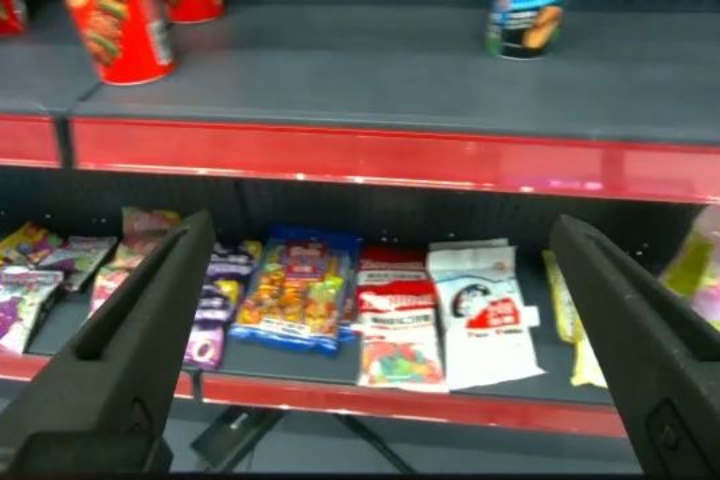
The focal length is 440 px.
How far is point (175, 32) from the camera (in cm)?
47.7
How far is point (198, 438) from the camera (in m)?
0.922
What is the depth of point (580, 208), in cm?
72.3
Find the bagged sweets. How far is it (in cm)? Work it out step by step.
Location: (447, 327)
Endpoints: (474, 242), (497, 382)
Size in pixels = √((497 - 474)² + (382 - 242)²) = 142 px
Physical size ≈ 23.1 cm
Depth = focal length · physical size / size in pixels = 440 · 23.1 / 142 = 71.6 cm
